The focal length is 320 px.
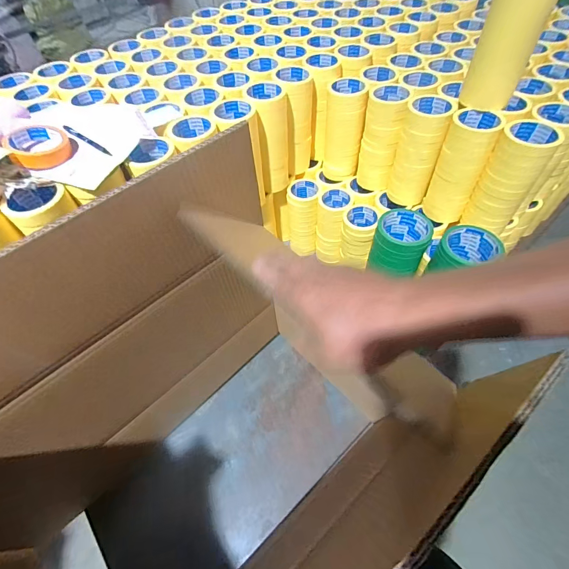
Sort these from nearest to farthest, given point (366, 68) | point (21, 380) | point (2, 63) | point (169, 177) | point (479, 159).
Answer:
point (169, 177) → point (21, 380) → point (479, 159) → point (366, 68) → point (2, 63)

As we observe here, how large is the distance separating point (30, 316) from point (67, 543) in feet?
4.548

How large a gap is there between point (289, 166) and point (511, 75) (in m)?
0.502

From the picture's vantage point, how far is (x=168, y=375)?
0.647 m

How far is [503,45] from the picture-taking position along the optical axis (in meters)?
0.567

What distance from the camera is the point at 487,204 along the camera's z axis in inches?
27.55

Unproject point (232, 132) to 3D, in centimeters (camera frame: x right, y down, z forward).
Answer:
(-5.6, -16.4, 34.2)

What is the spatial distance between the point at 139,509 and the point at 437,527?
2.462 ft

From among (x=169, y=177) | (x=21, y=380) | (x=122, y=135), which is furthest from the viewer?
(x=122, y=135)

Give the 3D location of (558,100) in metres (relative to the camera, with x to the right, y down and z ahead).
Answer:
(0.547, -0.367, 0.632)

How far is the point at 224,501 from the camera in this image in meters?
0.676

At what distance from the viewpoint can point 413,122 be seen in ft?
2.239

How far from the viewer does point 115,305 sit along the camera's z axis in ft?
1.307

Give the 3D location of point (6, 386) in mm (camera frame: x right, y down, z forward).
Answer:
(-318, 116, 362)

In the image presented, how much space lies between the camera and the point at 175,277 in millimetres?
435

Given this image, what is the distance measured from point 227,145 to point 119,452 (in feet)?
2.352

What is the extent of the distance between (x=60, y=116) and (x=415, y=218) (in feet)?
2.397

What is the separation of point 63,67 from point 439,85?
3.128 ft

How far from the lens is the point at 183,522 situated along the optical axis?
683 mm

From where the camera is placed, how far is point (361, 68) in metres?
0.805

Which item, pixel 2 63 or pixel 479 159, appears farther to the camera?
pixel 2 63

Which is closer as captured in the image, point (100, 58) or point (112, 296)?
point (112, 296)
